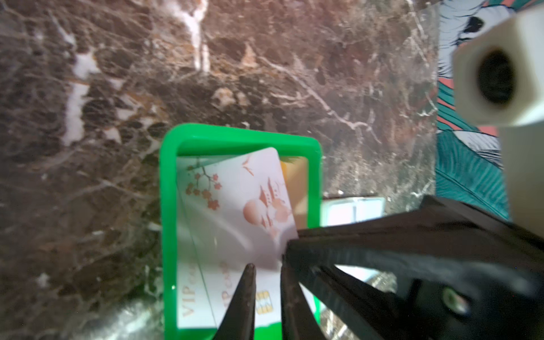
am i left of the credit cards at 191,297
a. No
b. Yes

a. No

